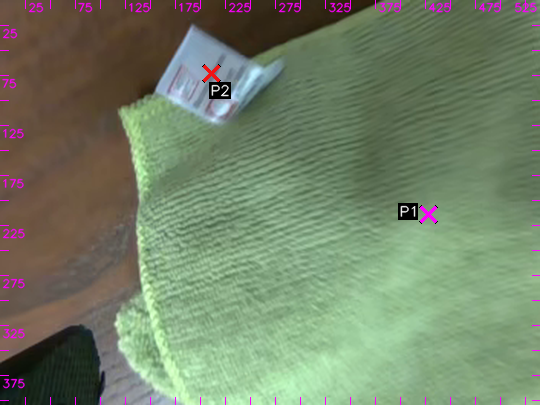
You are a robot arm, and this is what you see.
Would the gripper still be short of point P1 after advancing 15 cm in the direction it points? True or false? false
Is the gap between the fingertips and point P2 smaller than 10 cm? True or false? true
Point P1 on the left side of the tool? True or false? false
